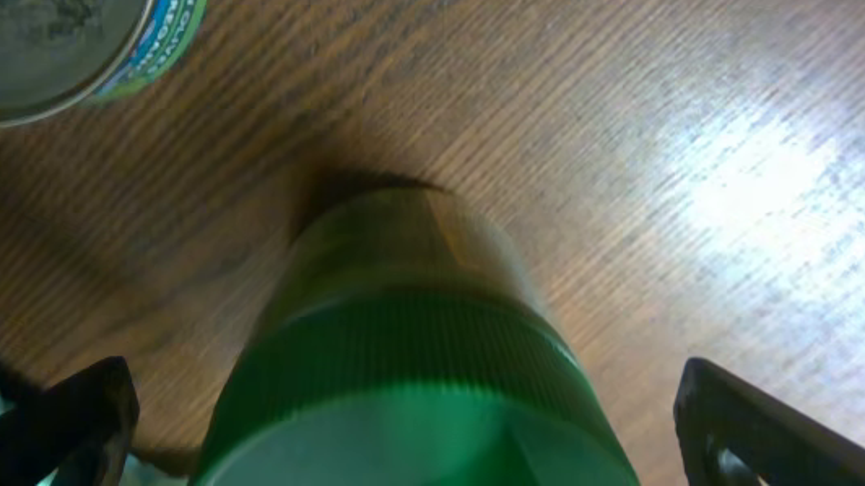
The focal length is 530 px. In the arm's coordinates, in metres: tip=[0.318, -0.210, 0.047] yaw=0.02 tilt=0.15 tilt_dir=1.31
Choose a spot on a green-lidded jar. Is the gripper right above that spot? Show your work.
Green-lidded jar: at (408, 382)
Going straight down, the gripper lands at: (402, 263)
Error right in the picture: about -0.001 m
Error up in the picture: about 0.021 m (measured in the arm's xy plane; from this camera angle, the point appears below the landing spot)
Picture right, in the arm's axes = (cos(yaw), sin(yaw)) = (cos(0.02), sin(0.02)) = (1.000, 0.020)
Picture up, in the arm's axes = (-sin(yaw), cos(yaw)) = (-0.020, 1.000)
Move = error right * picture right + error up * picture up = -0.001 * (1.000, 0.020) + 0.021 * (-0.020, 1.000) = (-0.001, 0.021) m
Goal = tip + move = (0.318, -0.210) + (-0.001, 0.021) = (0.317, -0.189) m
Distance to move = sqrt((-0.001)^2 + 0.021^2) = 0.021 m
Lined up (within 0.02 m)? 0.021 >= 0.02, so no
